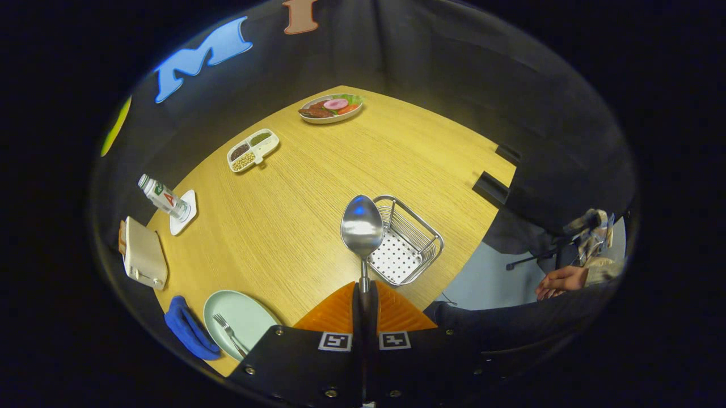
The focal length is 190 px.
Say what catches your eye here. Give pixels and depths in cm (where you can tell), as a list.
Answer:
- toaster (144, 255)
- white coaster (180, 226)
- small bottle (164, 198)
- spoon (362, 229): 15.4 cm
- blue cloth (190, 331)
- divided snack tray (252, 150): 40.8 cm

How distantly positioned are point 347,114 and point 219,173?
0.421 m

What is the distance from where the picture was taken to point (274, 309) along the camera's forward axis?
0.221m

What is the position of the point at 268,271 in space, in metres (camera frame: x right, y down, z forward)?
(-0.160, 0.110, 0.256)

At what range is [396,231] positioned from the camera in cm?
27.2

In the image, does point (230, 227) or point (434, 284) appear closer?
point (434, 284)

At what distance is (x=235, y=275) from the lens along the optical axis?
252mm

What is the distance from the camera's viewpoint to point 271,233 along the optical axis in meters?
0.293

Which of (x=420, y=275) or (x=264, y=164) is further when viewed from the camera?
(x=264, y=164)

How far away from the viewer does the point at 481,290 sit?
0.838 meters

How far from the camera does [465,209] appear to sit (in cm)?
28.0

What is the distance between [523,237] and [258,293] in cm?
146.3

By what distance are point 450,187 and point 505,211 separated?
1.154m

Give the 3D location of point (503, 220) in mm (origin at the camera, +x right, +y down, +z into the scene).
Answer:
(956, 68, 1050)

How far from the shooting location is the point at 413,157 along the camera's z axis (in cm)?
35.4

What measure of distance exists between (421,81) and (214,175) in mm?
802

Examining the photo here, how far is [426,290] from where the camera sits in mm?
223

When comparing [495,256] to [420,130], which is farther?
[495,256]
